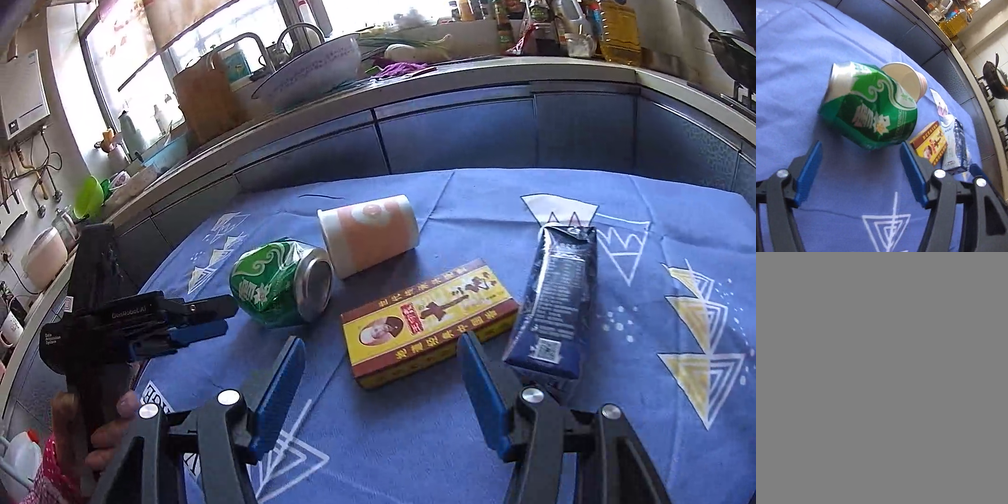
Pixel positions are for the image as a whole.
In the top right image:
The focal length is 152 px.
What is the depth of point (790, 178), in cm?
7.1
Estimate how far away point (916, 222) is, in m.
0.176
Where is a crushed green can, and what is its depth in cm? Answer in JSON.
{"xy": [871, 107], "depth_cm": 14.6}
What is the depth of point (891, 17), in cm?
56.9
